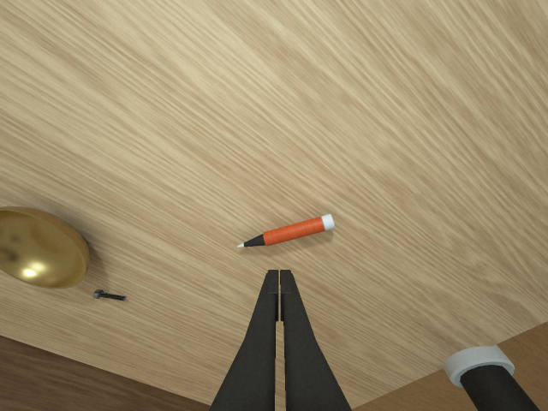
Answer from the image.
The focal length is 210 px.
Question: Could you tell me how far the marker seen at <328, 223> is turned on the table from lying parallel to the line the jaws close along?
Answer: ~18 deg

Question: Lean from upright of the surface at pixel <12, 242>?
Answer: ~46 deg

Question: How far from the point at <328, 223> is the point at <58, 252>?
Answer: ~31.5 cm

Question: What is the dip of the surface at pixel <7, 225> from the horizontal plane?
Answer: ~42 deg

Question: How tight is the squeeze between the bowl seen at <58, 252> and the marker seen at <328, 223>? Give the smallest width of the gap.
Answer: ~15.8 cm

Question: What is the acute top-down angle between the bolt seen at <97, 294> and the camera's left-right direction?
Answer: ~14 deg

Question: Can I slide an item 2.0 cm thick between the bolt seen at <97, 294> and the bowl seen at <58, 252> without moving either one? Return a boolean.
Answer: True

